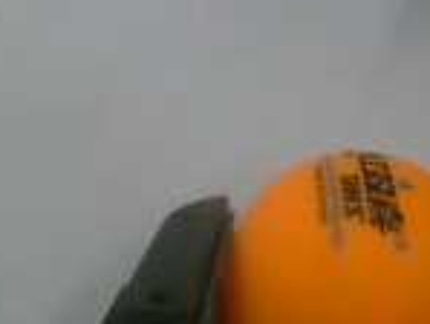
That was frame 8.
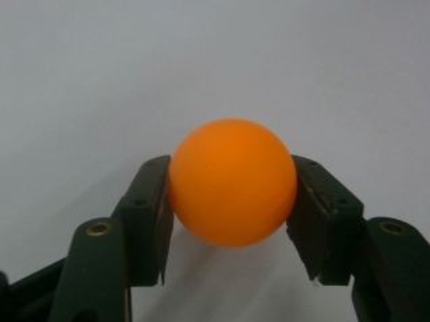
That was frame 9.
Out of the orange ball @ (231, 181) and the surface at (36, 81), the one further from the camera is the surface at (36, 81).
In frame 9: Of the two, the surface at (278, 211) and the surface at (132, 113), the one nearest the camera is the surface at (278, 211).
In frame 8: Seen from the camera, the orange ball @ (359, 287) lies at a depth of 2.6in.
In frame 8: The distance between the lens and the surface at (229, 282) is 3.2in.
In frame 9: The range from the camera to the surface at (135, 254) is 2.8in.
